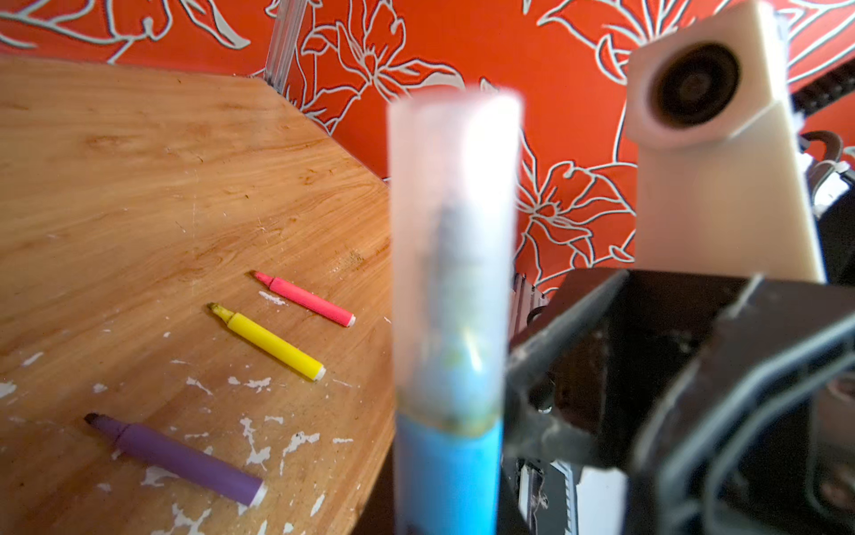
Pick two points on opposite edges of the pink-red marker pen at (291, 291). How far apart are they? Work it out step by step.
True size ≈ 12.0 cm
Endpoints: (253, 273), (354, 322)
Size in the image = sqrt((354 - 253)^2 + (322 - 273)^2) = 112 px
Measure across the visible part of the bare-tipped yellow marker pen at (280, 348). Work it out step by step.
True size ≈ 12.2 cm
Endpoints: (209, 305), (323, 375)
Size in the image = sqrt((323 - 209)^2 + (375 - 305)^2) = 134 px
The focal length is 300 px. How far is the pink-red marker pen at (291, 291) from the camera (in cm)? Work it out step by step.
Depth = focal length * true size / size in the image = 300 * 12.0 / 112 = 32.1 cm
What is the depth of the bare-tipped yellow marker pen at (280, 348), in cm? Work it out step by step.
Depth = focal length * true size / size in the image = 300 * 12.2 / 134 = 27.3 cm
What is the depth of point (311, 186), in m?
0.499
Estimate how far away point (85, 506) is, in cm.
17.7
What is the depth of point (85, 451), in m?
0.190
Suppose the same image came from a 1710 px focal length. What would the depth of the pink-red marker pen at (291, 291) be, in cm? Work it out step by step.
Depth = focal length * true size / size in the image = 1710 * 12.0 / 112 = 183.2 cm
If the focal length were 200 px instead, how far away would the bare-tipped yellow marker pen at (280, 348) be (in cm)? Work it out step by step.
Depth = focal length * true size / size in the image = 200 * 12.2 / 134 = 18.2 cm
